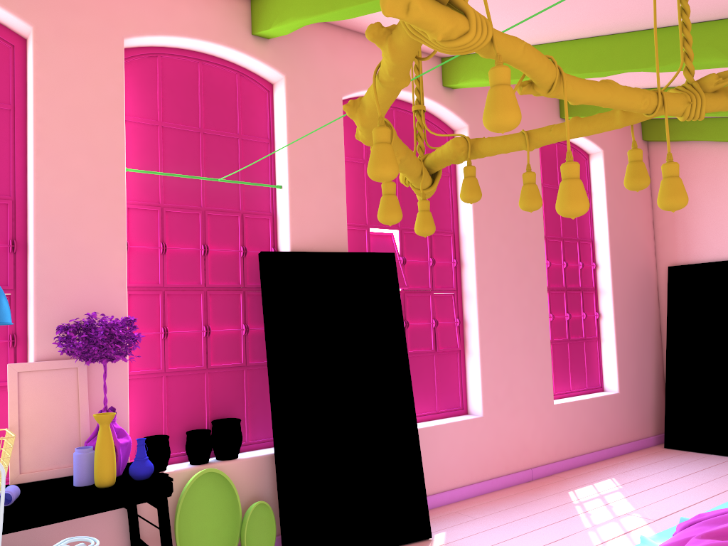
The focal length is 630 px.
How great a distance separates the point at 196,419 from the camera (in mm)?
4526

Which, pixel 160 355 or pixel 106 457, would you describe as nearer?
pixel 106 457

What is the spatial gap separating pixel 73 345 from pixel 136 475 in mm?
834

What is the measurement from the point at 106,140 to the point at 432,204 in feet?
10.1

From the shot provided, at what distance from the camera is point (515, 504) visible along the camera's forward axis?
5521 mm

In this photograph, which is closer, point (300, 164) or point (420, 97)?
point (420, 97)

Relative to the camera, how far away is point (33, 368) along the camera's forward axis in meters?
3.69

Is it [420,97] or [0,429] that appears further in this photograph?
[0,429]

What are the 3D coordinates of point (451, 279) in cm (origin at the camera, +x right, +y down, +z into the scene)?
(86, -1, 617)

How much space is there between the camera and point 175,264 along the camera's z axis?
452cm

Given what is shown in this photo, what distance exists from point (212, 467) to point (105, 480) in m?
1.08

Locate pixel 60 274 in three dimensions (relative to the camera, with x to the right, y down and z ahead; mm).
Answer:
(-1855, -38, 3858)

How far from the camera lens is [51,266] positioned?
12.6 feet

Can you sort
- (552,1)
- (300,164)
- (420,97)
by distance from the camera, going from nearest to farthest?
(420,97) → (552,1) → (300,164)

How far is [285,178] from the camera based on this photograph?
16.1 ft

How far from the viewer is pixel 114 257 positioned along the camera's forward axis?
160 inches

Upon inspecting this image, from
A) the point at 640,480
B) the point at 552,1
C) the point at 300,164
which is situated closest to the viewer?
the point at 552,1

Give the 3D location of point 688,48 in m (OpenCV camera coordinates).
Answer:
(1.26, -0.90, 2.44)

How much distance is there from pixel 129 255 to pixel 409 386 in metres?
2.29

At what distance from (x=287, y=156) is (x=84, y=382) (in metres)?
2.21

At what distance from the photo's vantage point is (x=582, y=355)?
7368 millimetres

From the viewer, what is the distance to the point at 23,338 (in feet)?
12.8

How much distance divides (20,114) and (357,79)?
103 inches
